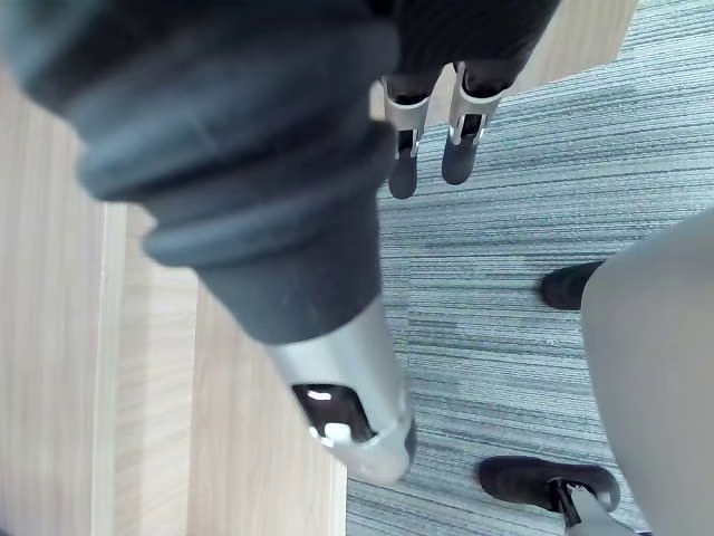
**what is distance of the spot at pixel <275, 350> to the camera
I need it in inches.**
2.4

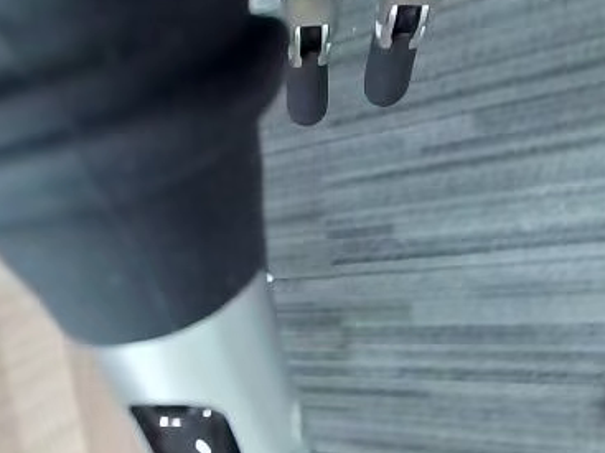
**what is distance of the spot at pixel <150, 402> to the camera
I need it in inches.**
3.4

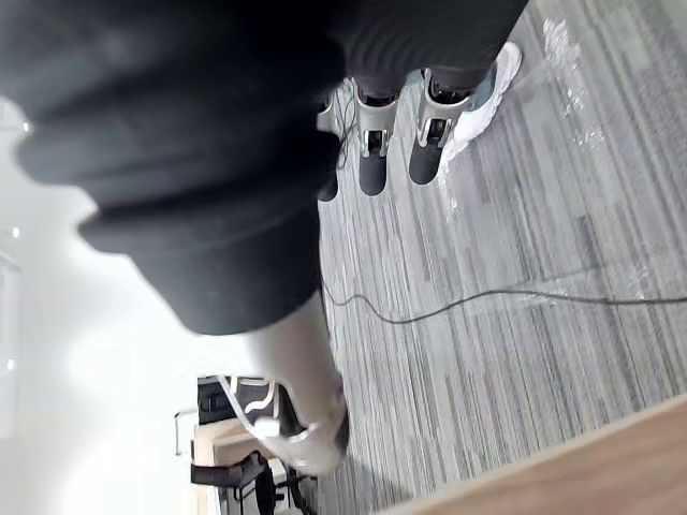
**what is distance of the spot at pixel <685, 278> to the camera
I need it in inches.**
20.9

